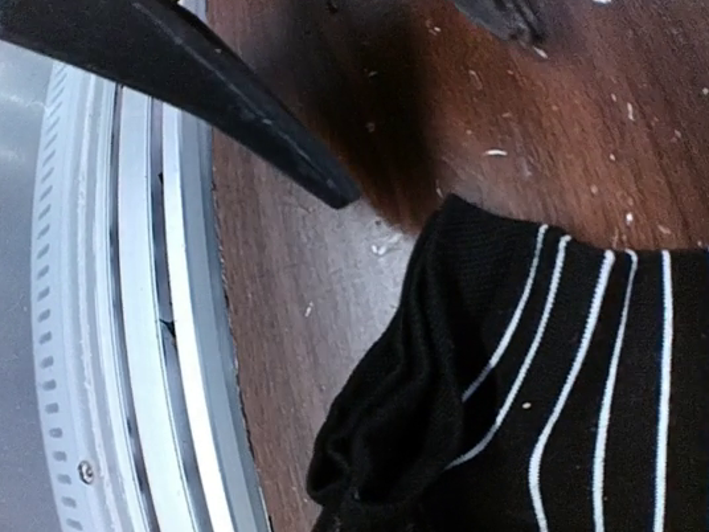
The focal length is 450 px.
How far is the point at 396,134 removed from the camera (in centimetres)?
10.9

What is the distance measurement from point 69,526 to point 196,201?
16.7cm

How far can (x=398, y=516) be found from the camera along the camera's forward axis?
0.240 feet

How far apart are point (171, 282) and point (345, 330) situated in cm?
6.7

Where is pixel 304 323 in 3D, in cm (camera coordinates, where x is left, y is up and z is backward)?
(1.3, -1.5, -11.4)

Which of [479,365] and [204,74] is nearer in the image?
[204,74]

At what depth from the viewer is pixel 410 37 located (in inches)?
4.37

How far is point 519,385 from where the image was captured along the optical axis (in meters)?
0.082

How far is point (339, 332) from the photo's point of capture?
10.9 cm

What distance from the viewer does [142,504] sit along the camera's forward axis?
0.136 metres

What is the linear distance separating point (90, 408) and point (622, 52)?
0.212 meters

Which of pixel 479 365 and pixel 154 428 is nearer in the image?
pixel 479 365

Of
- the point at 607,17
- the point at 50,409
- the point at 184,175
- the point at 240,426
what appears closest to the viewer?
the point at 607,17

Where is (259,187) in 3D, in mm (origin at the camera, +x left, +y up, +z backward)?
(28, 23, -128)

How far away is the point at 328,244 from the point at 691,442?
94 millimetres

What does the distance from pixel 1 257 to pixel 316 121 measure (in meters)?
0.241

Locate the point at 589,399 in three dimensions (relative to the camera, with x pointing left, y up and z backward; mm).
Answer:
(-44, -25, -74)

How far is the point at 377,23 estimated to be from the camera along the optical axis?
117 millimetres

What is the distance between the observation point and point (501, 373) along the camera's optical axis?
0.084 metres

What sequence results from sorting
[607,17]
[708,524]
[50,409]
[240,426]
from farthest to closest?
[50,409]
[240,426]
[607,17]
[708,524]

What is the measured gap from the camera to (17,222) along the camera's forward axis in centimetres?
21.7

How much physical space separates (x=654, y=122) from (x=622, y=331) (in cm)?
4.7
